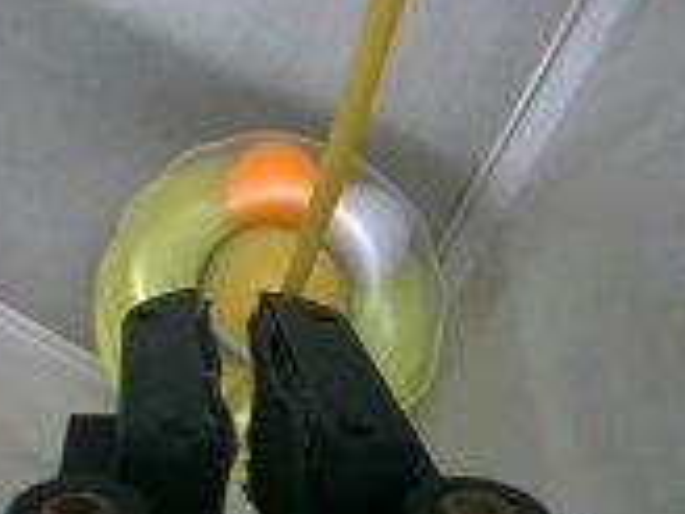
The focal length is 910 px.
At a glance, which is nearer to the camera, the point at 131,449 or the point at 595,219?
the point at 131,449

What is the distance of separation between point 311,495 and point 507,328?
150 mm

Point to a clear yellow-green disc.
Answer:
(160, 257)

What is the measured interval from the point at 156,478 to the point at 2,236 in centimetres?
21.0

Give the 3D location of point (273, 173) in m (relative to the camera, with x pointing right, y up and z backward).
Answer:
(-0.017, 0.020, -0.218)

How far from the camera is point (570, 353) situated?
184mm

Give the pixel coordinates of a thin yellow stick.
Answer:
(382, 2)

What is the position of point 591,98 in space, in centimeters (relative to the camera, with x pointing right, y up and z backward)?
(6.4, 4.2, -26.4)

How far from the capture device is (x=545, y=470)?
0.539ft

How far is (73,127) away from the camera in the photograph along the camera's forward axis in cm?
26.9

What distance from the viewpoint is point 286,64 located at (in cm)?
27.6

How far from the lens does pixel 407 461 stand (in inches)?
3.14

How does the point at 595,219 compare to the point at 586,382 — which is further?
the point at 595,219

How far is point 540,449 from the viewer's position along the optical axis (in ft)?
0.563

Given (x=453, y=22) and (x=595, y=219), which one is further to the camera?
(x=453, y=22)

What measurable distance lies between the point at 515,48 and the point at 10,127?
0.151 m

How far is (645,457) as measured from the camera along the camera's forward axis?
0.139 metres

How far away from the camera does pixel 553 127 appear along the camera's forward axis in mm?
283

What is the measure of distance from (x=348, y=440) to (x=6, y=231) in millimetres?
216
